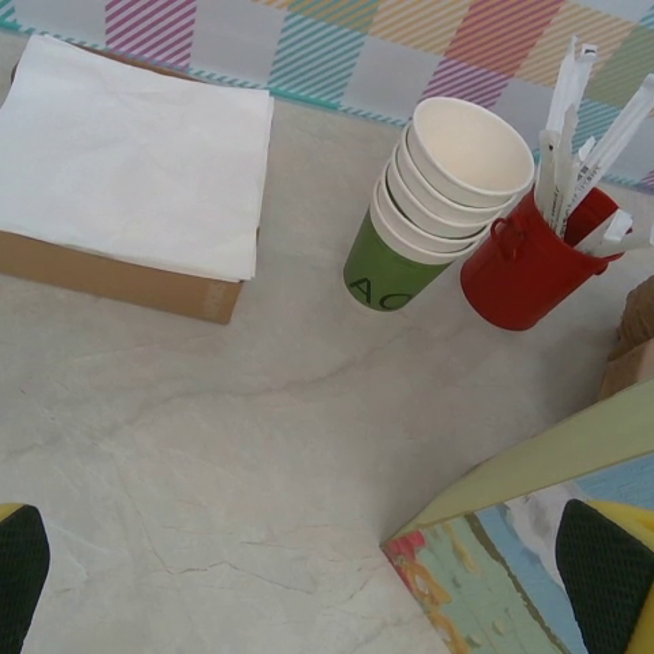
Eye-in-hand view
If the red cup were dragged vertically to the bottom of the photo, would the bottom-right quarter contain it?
yes
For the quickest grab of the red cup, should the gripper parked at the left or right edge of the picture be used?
right
